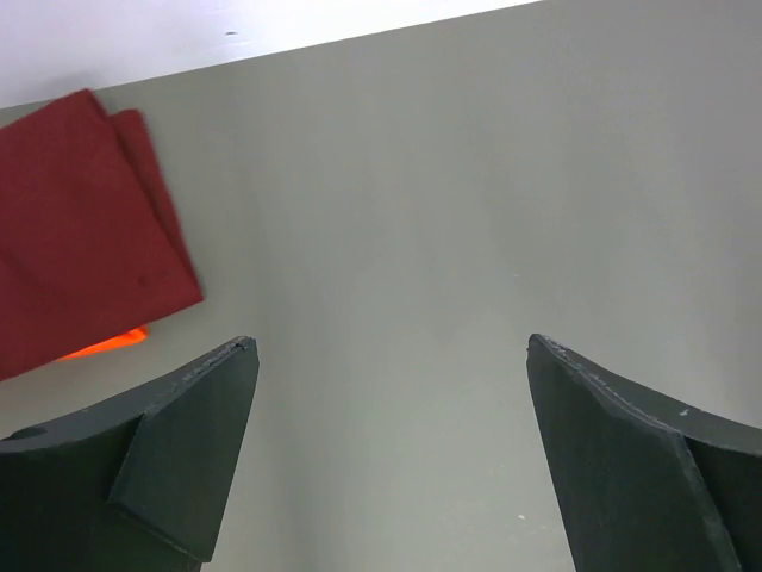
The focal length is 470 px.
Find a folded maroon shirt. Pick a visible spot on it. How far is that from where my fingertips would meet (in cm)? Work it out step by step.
Where the fingertips would meet: at (390, 346), depth ~ 14.9 cm
Folded maroon shirt: at (83, 228), depth ~ 39.1 cm
Forward = object depth - fingertip depth = 39.1 - 14.9 = 24.2 cm
Right of the fingertips ~ -25.8 cm
Down from the fingertips ~ -6.9 cm
Distance = sqrt(forward**2 + right**2 + down**2) = sqrt(24.2**2 + (-25.8)**2 + (-6.9)**2) = 36.0 cm
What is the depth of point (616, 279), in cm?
43.3
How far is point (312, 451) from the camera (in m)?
0.409
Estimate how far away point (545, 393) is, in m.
0.130
